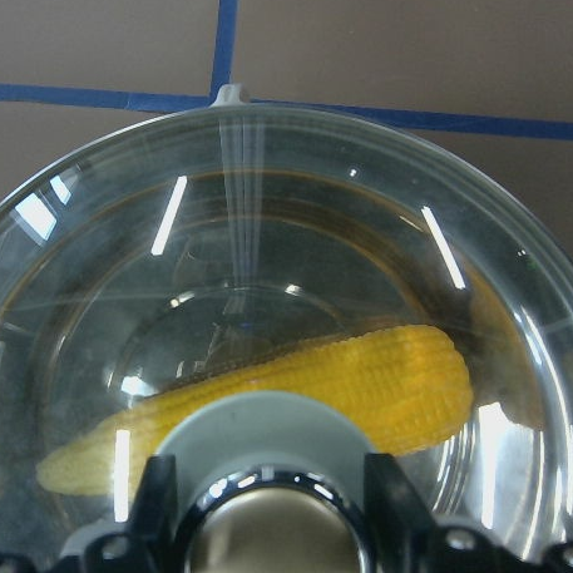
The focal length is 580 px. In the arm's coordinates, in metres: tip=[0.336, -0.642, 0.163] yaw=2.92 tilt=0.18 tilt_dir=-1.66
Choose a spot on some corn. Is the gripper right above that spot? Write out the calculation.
Corn: at (398, 379)
Spot straight below the gripper: (271, 486)
Error right in the image ≈ 0.051 m
Error up in the image ≈ 0.022 m
Image right, in the arm's axes = (cos(yaw), sin(yaw)) = (cos(2.92), sin(2.92)) = (-0.976, 0.220)
Image up, in the arm's axes = (-sin(yaw), cos(yaw)) = (-0.220, -0.976)
Move = error right × image right + error up × image up = 0.051 × (-0.976, 0.220) + 0.022 × (-0.220, -0.976) = (-0.055, -0.010) m
Target = tip + move = (0.336, -0.642) + (-0.055, -0.010) = (0.281, -0.652) m
Length of the move = √((-0.055)² + (-0.010)²) = 0.056 m
Lined up (within 0.02 m)? 0.056 ≥ 0.02, so no
